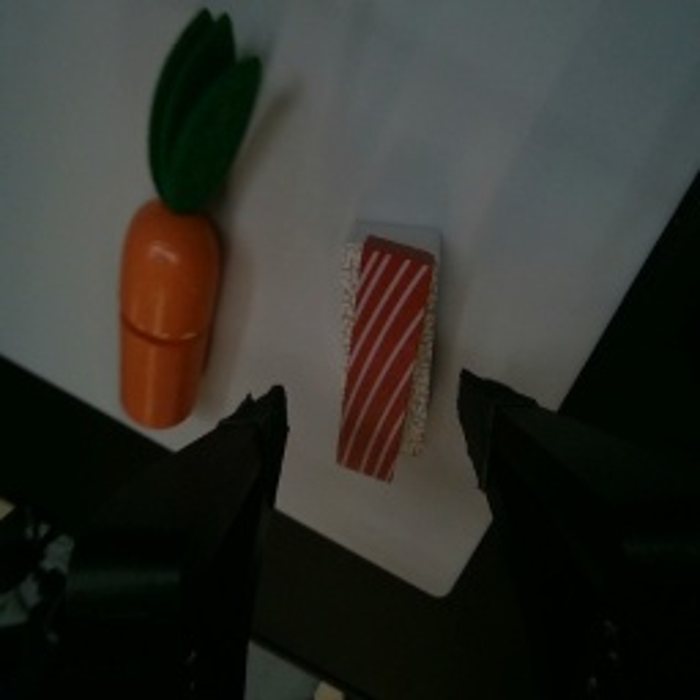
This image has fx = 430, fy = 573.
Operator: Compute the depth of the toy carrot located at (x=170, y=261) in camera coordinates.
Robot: Approximately 182 millimeters
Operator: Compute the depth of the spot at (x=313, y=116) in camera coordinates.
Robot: Approximately 181 millimeters
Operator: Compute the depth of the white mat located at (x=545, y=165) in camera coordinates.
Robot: Approximately 170 millimeters
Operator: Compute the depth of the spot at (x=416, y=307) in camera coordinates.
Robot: Approximately 172 millimeters
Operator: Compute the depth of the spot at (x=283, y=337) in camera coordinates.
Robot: Approximately 223 millimeters
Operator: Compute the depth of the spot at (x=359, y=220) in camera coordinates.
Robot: Approximately 193 millimeters
